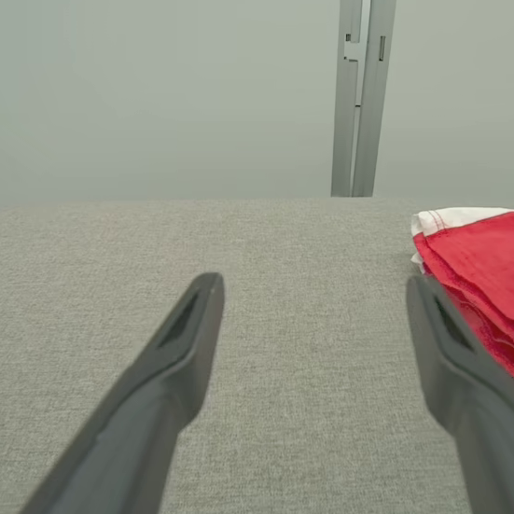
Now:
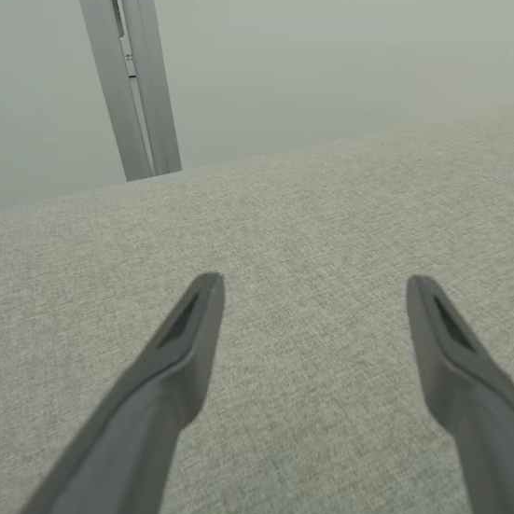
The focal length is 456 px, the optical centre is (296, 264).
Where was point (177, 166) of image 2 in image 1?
[370, 191]
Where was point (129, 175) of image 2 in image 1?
[332, 191]
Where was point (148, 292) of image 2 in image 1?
[367, 262]
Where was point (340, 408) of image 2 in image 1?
hidden
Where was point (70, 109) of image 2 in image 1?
[307, 136]
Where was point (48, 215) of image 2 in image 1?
[304, 208]
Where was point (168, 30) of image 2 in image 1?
[392, 90]
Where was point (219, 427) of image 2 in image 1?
[400, 329]
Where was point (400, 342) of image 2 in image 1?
hidden
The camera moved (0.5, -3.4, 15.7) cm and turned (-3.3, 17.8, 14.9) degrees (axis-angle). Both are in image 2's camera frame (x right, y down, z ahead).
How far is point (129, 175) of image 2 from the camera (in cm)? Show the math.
Match in image 1: (332, 191)
Lens distortion: small
With the camera's turn undone = (332, 191) rotated by (3.3, -17.8, -14.9) degrees = (165, 173)
Disparity in x = 165 − 129 = 36 px
Pixels from centre = 165 − 296 = -131 px
Depth = (focal length × move right − pixels from centre × move ahead) ÷ disparity = (456 × 0.5 − (-131) × 15.7) ÷ 36 = (228 − (-2056.7)) ÷ 36 = 2284.7 ÷ 36 = 63.5 cm
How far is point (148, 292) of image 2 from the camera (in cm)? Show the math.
Match in image 1: (367, 262)
Lens distortion: small
With the camera's turn undone = (367, 262) rotated by (3.3, -17.8, -14.9) degrees = (219, 236)
Disparity in x = 219 − 148 = 71 px
Pixels from centre = 219 − 296 = -77 px
Depth = (focal length × move right − pixels from centre × move ahead) ÷ disparity = (456 × 0.5 − (-77) × 15.7) ÷ 71 = (228 − (-1208.9)) ÷ 71 = 1436.9 ÷ 71 = 20.2 cm
